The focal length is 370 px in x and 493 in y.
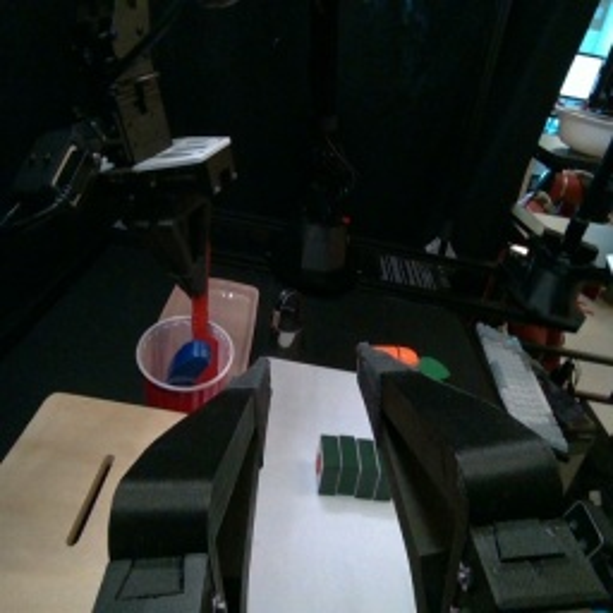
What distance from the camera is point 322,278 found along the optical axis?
0.717 m
